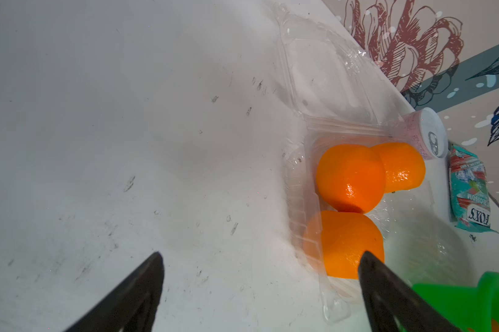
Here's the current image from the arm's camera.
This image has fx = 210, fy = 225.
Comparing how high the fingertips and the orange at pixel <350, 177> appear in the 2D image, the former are lower.
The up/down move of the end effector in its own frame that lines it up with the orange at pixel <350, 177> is 0.03 meters down.
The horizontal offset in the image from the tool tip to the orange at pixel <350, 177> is 0.09 meters right.
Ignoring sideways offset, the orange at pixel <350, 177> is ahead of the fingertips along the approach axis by 0.11 meters.
